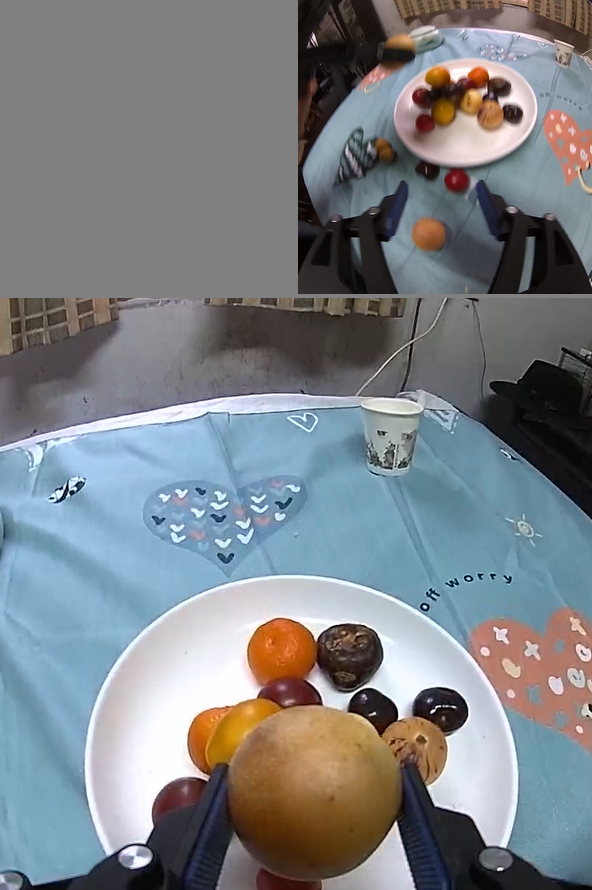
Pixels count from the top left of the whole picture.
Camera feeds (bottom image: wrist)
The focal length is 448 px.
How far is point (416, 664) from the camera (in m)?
0.308
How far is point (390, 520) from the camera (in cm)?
43.1
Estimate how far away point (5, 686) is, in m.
0.265
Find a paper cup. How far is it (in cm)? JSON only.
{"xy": [390, 435], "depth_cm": 44.5}
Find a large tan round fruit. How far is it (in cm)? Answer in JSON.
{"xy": [314, 791], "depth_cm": 9.6}
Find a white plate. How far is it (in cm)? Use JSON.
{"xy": [140, 664], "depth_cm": 26.5}
